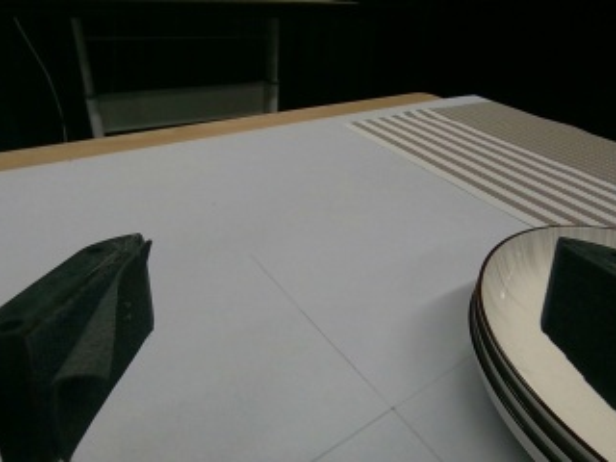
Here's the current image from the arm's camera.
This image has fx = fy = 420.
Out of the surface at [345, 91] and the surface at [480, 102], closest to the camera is the surface at [480, 102].
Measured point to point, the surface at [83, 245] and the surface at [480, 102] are 583 millimeters apart.
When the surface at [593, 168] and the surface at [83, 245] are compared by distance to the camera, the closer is the surface at [83, 245].
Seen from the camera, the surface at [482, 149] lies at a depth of 474 millimeters.
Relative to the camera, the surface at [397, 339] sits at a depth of 230 millimeters.
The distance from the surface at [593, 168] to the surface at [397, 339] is 361 millimeters.
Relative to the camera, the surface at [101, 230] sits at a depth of 296 millimeters.
